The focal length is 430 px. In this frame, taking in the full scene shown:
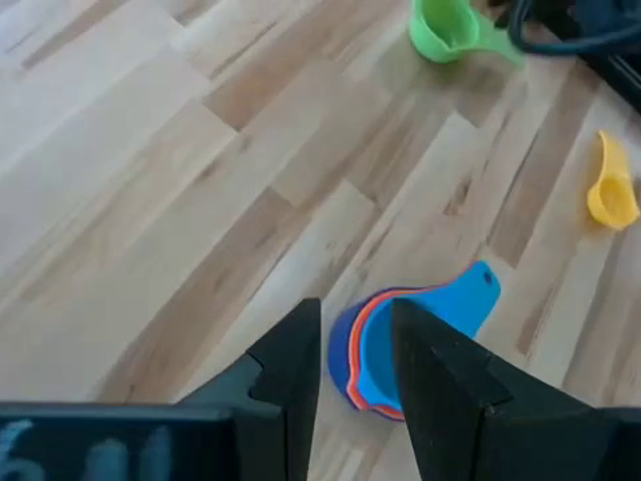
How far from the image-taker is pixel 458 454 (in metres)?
0.068

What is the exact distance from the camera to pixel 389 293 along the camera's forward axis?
0.283m

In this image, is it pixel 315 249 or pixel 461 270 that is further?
pixel 461 270

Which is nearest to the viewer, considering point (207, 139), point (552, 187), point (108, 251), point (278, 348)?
point (278, 348)

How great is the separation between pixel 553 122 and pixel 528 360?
266 mm

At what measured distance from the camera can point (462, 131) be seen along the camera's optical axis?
0.425m

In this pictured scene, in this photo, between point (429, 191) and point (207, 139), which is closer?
point (207, 139)

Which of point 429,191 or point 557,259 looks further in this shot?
point 557,259

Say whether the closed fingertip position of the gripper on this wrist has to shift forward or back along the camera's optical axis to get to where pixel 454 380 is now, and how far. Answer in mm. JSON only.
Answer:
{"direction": "back", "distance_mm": 41}

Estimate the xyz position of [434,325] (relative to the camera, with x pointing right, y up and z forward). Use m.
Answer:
(0.023, -0.017, 0.089)

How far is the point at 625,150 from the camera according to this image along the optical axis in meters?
0.504

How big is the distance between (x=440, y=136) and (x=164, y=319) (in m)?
0.294

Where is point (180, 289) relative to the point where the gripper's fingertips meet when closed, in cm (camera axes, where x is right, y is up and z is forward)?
(-10.6, -1.4, 18.8)

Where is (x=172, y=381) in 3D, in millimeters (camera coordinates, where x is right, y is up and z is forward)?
(-96, -92, 280)

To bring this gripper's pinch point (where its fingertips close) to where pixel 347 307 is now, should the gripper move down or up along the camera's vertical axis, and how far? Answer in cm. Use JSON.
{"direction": "down", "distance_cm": 3.2}

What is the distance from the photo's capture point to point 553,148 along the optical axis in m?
0.463

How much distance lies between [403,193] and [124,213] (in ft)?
0.739

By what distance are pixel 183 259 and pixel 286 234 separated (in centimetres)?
7.8

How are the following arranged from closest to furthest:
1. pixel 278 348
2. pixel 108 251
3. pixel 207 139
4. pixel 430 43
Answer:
1. pixel 278 348
2. pixel 108 251
3. pixel 207 139
4. pixel 430 43

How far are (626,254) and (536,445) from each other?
1.667ft

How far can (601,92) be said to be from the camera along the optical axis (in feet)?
1.703

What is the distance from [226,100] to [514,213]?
28.7 centimetres

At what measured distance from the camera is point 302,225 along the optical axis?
34.1 centimetres

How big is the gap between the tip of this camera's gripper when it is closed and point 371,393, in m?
0.164

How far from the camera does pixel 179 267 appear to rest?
30.1cm

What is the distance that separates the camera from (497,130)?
1.448ft

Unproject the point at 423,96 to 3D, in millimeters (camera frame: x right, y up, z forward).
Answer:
(100, 139, 420)
